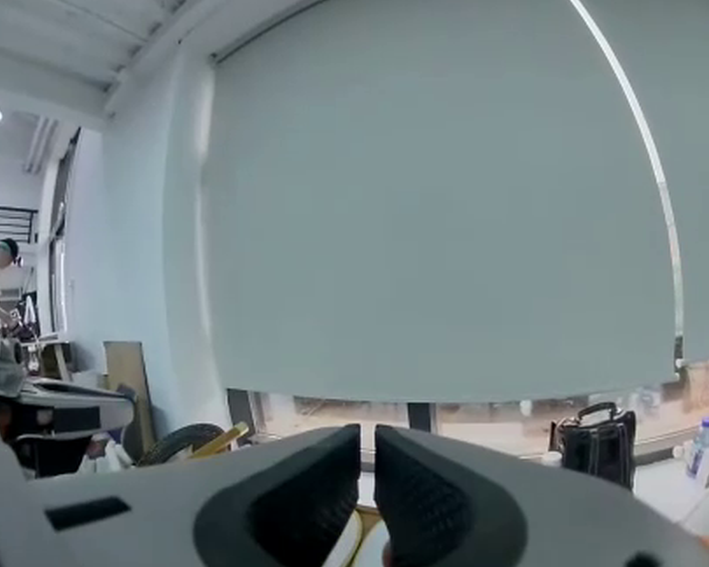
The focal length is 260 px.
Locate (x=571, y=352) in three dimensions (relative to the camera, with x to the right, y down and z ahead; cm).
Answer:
(60.9, 18.9, 59.5)

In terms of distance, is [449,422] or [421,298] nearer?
[421,298]

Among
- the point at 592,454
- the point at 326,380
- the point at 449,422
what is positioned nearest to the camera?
the point at 592,454

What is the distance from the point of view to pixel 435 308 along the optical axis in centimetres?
75.5

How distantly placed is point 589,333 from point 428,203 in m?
0.604

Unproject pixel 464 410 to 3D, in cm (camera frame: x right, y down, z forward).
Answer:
(46.7, 53.9, 99.7)

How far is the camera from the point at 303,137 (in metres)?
0.954

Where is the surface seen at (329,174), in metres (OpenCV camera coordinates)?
(-0.088, -0.388, 0.902)

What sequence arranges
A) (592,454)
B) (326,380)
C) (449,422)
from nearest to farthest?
(592,454)
(326,380)
(449,422)

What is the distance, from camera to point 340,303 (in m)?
0.879

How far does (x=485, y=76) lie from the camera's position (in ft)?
2.254

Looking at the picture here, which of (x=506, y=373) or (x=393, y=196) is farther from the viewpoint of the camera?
(x=393, y=196)

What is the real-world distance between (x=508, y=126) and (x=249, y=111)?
1.094 m

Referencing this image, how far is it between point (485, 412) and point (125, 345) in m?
1.872

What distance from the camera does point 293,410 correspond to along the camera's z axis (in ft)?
4.476

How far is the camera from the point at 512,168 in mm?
668

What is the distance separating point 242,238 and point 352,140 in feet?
1.941

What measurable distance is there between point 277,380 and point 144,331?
749 mm

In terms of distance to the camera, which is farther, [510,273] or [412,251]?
[412,251]

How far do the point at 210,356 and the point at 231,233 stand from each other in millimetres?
584

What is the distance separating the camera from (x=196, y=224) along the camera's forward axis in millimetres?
1172

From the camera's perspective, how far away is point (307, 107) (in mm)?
953

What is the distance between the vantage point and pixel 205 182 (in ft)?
3.916
